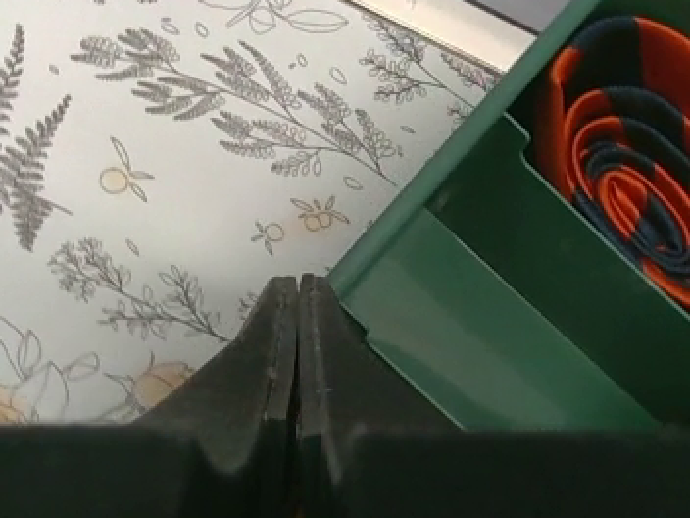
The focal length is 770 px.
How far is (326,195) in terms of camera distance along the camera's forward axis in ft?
0.814

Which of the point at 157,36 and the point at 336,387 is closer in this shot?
the point at 336,387

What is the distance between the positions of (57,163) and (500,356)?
0.147 meters

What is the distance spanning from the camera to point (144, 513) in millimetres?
33

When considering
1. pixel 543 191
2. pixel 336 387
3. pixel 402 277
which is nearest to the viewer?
pixel 336 387

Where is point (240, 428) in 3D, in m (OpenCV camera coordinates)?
(-0.011, 0.017, 0.078)

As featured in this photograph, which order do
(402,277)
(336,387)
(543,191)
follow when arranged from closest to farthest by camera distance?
(336,387) → (543,191) → (402,277)

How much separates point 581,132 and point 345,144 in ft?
0.248

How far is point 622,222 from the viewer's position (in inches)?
8.58

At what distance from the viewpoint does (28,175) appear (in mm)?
228

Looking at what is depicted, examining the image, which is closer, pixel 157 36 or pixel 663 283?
pixel 663 283

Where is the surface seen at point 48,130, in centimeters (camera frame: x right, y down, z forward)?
(-9.2, -4.0, 23.1)

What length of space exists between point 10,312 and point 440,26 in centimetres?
16.9

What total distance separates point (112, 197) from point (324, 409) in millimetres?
167

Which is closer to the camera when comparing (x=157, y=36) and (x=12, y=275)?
(x=12, y=275)

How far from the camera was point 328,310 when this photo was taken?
123 millimetres

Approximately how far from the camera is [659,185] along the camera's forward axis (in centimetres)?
22.1

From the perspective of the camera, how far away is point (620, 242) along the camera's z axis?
0.706 feet

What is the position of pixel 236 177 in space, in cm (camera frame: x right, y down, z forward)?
(-3.5, -2.6, 24.2)

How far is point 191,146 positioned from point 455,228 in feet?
0.284

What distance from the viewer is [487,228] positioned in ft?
0.753

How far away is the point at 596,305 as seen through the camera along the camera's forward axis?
226 millimetres

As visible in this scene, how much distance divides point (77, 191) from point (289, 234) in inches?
2.62
